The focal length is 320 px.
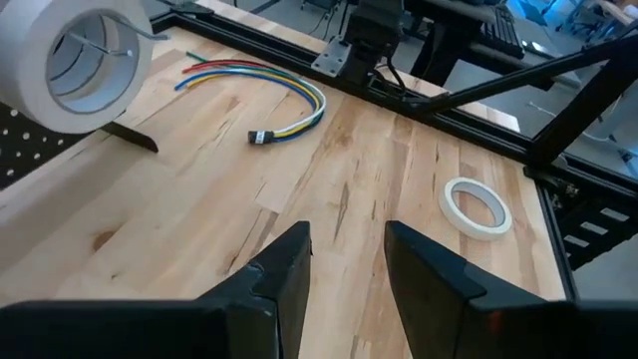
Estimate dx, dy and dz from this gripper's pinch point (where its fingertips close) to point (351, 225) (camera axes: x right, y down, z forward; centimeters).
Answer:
(2.6, 3.3, 28.2)

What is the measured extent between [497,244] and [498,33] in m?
0.886

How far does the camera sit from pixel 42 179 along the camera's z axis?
33.1cm

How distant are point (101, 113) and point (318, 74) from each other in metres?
0.405

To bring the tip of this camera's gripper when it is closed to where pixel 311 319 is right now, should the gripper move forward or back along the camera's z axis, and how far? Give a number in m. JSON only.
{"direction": "forward", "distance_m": 0.192}

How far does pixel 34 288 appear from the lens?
0.262 m

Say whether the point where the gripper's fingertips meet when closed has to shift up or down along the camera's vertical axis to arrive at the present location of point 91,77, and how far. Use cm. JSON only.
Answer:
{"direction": "up", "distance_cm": 10.8}

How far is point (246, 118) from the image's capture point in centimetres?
48.5

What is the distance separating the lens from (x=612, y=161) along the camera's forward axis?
2665 mm

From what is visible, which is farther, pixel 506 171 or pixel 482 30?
pixel 482 30

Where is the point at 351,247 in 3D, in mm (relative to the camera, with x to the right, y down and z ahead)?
(34, 74, 369)

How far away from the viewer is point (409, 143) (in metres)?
0.546

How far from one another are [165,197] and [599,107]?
62.9 cm

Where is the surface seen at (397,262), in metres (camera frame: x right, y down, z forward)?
(0.022, 0.023, 0.094)

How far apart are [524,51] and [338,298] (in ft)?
3.535

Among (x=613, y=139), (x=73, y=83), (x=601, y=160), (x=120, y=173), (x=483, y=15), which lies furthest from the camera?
(x=613, y=139)

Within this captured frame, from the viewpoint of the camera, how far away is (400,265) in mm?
92

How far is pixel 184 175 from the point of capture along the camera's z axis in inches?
15.02

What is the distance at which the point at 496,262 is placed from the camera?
40.6 cm

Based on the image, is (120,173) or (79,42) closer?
(79,42)

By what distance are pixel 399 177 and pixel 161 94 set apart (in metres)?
0.371

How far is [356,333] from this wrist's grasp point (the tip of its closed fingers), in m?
0.229

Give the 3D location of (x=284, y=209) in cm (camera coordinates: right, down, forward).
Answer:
(-4.4, 3.2, 38.3)

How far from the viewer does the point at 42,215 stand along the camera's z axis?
0.305m

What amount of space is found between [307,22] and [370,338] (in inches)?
133.27

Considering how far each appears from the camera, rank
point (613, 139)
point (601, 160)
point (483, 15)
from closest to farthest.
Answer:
point (483, 15) < point (601, 160) < point (613, 139)

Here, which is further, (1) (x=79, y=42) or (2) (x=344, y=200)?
(2) (x=344, y=200)
